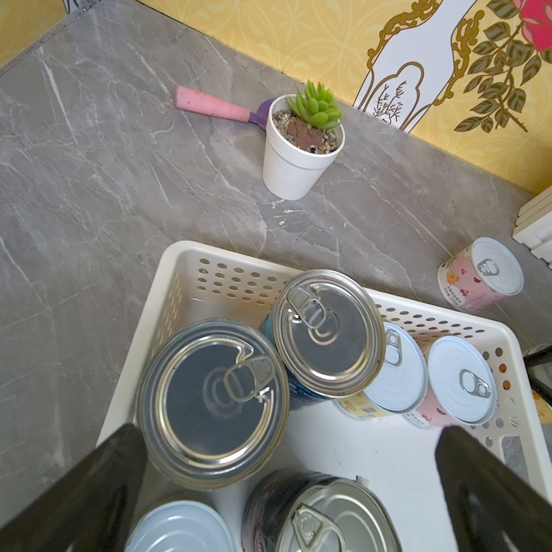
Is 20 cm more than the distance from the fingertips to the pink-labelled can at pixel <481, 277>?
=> no
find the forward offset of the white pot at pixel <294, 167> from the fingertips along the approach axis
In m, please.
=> Still 0.296 m.
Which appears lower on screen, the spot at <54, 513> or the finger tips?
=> The spot at <54, 513> is lower in the shot.
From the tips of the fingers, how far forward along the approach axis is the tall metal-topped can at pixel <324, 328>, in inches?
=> Close to 4.5 in.
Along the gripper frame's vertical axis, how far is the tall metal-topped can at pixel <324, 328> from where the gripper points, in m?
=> The TCP, moving up or down in the gripper's own frame to center on the tall metal-topped can at pixel <324, 328>, needs to go 0.046 m down.
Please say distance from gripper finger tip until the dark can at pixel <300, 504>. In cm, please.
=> Roughly 10.3 cm.
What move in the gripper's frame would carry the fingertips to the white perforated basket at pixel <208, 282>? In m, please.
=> The gripper should go 0.071 m to the left, 0.051 m down and 0.185 m forward.
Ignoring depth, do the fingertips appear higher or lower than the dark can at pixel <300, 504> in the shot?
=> In the shot, the fingertips appear higher than the dark can at pixel <300, 504>.
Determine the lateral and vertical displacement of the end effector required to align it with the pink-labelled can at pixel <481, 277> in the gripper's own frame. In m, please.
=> The in-plane displacement from the gripper axis to the pink-labelled can at pixel <481, 277> amounts to 0.232 m to the right and 0.086 m down.
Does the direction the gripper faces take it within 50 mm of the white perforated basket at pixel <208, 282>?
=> no
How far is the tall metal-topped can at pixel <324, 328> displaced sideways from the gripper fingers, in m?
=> Around 0.028 m to the right.
